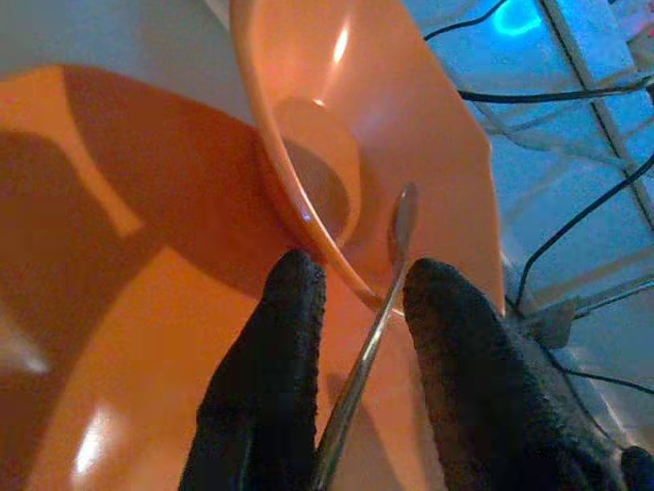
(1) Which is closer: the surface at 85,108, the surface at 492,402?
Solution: the surface at 492,402
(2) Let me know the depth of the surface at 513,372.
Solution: 6.2 centimeters
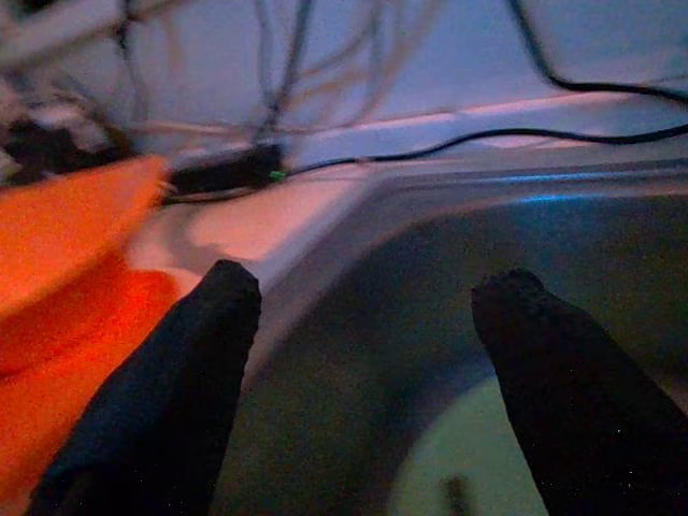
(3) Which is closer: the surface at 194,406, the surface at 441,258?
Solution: the surface at 194,406
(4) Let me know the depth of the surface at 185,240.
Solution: 38.0 centimeters
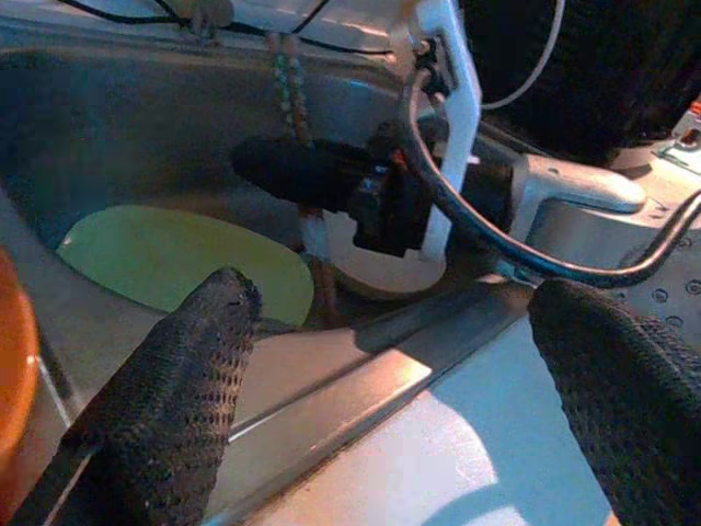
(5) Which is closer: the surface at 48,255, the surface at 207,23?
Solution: the surface at 48,255
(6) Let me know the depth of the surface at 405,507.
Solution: 13.6 centimeters
